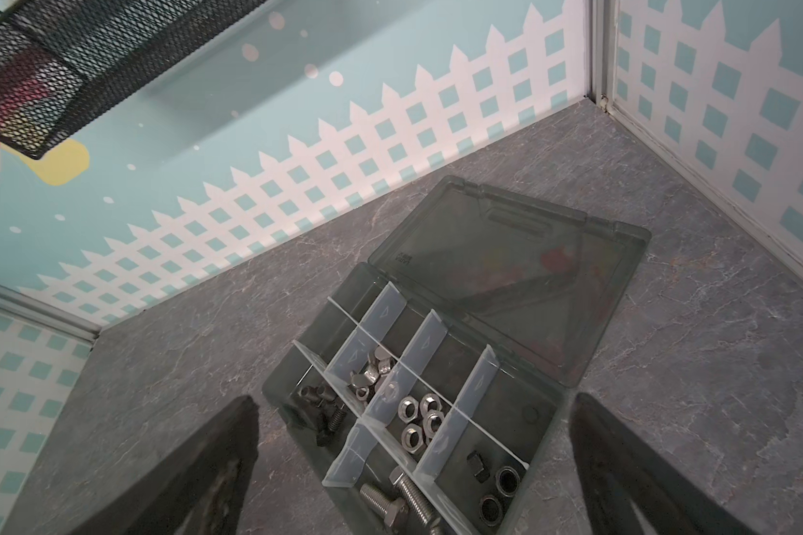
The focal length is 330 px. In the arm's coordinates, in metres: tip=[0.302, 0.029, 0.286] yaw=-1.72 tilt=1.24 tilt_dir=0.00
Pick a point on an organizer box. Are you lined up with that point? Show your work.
Organizer box: at (514, 407)
Going straight down, the gripper lands at: (537, 505)
Gap right in the picture ≈ -0.003 m
Gap up in the picture ≈ 0.072 m
Picture right, in the arm's axes = (cos(yaw), sin(yaw)) = (cos(-1.72), sin(-1.72)) = (-0.149, -0.989)
Picture up, in the arm's axes = (-sin(yaw), cos(yaw)) = (0.989, -0.149)
Move = gap right × picture right + gap up × picture up = -0.003 × (-0.149, -0.989) + 0.072 × (0.989, -0.149) = (0.072, -0.008) m
Goal = tip + move = (0.302, 0.029) + (0.072, -0.008) = (0.374, 0.021) m
Distance to move = √(0.072² + (-0.008)²) = 0.072 m
Lined up (within 0.02 m)? 0.072 ≥ 0.02, so no
